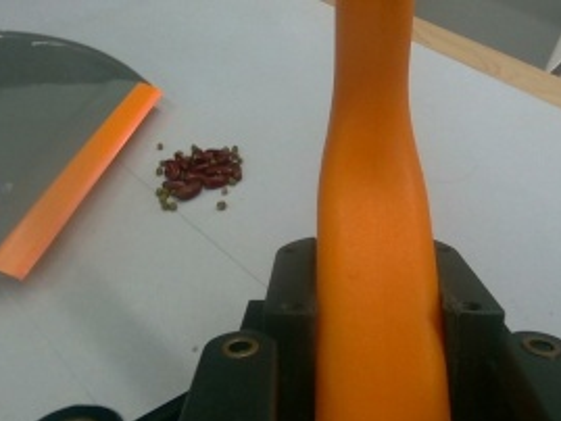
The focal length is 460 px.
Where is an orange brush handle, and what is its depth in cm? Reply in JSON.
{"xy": [382, 392], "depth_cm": 7.3}
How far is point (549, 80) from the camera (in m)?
0.456
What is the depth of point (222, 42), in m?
0.402
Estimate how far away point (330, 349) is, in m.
0.078
